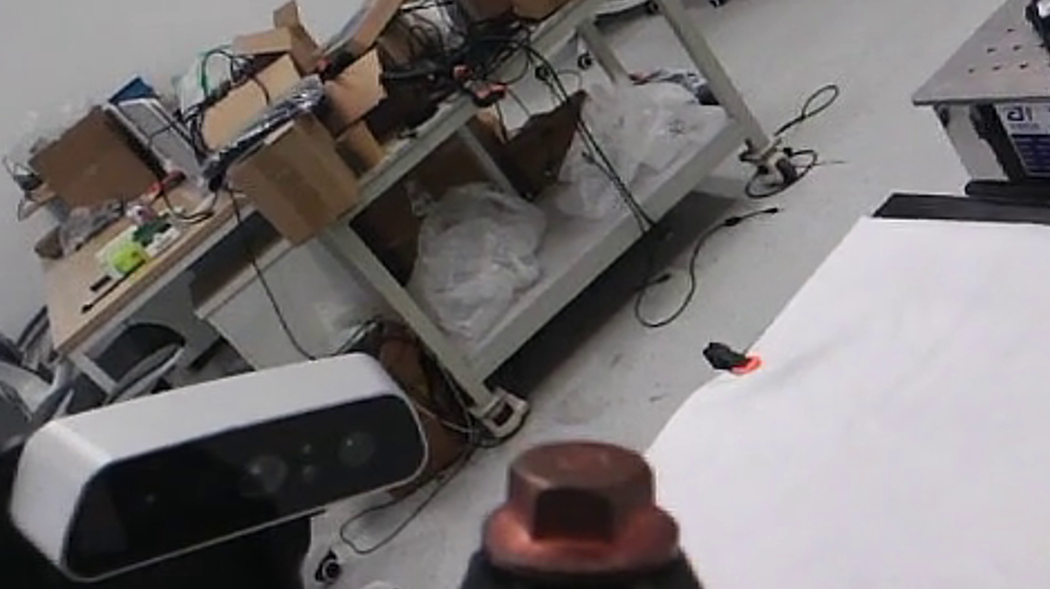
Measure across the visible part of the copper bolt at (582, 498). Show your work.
True size ≈ 1.3 cm
Edges: (582, 444), (582, 574)
Size in the image = 574 − 444 = 130 px
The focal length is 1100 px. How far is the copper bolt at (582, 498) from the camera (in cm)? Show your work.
Depth = focal length × true size ÷ size in the image = 1100 × 1.3 ÷ 130 = 11.0 cm
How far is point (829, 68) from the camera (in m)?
3.30
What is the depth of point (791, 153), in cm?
300.4
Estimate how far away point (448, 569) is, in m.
2.36
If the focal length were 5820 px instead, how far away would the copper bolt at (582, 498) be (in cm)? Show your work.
Depth = focal length × true size ÷ size in the image = 5820 × 1.3 ÷ 130 = 58.2 cm
